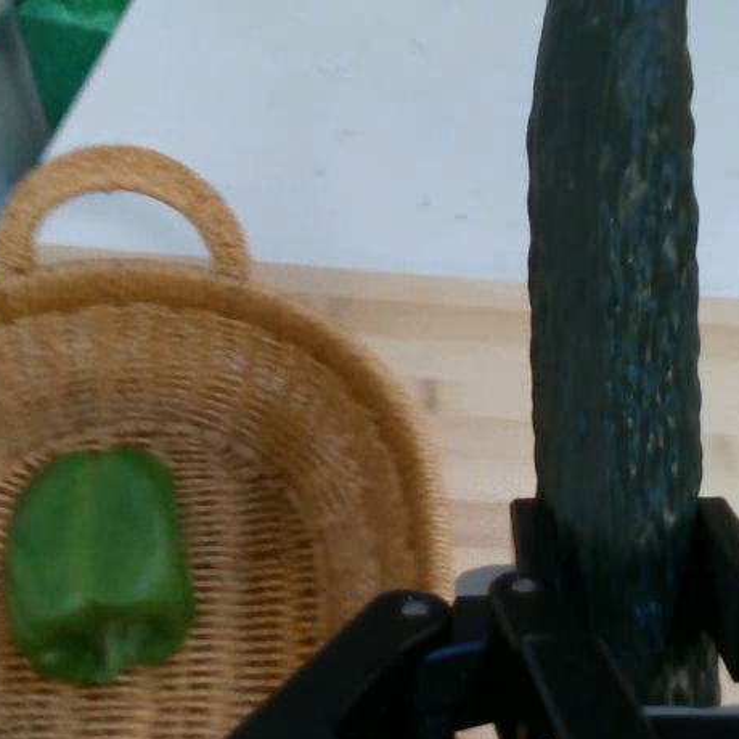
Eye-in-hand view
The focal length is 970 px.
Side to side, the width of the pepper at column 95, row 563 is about 7 cm.
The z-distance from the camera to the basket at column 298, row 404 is 46 cm.
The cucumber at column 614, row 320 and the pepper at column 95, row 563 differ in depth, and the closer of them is the cucumber.
